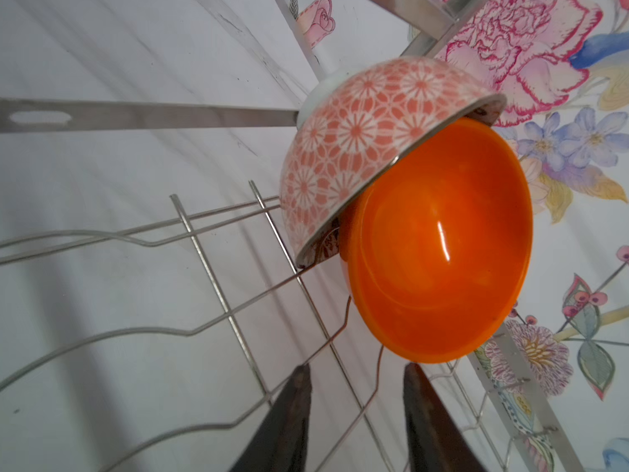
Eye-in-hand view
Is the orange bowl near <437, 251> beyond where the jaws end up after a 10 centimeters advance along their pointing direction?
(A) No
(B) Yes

A

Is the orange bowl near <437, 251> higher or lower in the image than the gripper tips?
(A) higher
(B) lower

A

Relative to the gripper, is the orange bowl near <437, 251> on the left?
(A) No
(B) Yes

A

